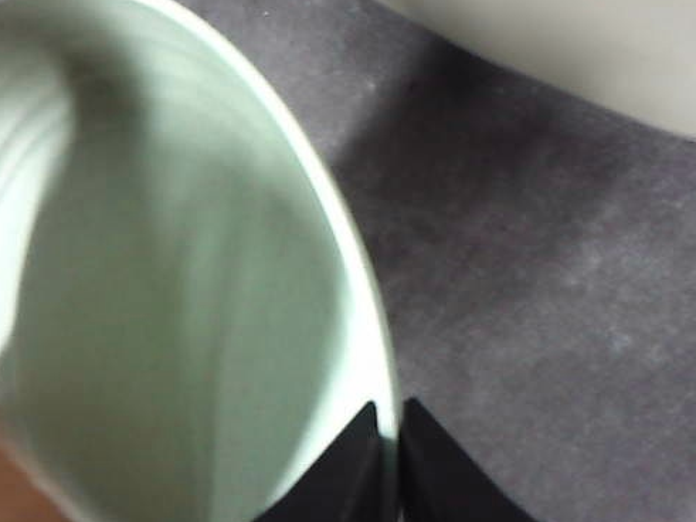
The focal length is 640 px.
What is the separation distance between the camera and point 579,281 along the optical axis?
0.230 meters

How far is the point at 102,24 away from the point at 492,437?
180 millimetres

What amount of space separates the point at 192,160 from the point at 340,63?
0.176 m

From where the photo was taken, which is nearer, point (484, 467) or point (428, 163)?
point (484, 467)

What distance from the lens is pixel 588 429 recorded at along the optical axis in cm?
21.7

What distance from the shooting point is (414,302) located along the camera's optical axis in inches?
10.16

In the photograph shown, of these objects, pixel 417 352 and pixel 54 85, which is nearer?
pixel 54 85

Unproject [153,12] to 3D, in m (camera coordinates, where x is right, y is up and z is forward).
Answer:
(-0.039, 0.051, 0.134)

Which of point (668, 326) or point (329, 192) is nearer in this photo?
point (329, 192)

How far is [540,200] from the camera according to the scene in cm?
24.4

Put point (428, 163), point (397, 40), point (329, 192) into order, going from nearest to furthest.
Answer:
point (329, 192), point (428, 163), point (397, 40)

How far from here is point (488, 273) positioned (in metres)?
0.247

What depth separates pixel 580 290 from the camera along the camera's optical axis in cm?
22.9

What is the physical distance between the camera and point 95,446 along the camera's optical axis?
16.7 centimetres

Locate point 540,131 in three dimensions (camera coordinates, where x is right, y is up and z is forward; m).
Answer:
(0.077, 0.052, 0.251)

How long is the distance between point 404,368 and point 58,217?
5.36 inches

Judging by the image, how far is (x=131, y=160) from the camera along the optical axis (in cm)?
16.4

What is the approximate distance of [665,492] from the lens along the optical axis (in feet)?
0.663

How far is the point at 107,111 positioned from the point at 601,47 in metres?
0.137

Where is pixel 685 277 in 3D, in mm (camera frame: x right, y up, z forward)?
(116, -6, 215)

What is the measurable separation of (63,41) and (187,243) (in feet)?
0.178

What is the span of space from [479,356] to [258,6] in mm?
227

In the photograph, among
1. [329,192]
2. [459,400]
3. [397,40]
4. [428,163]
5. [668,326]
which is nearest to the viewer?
[329,192]
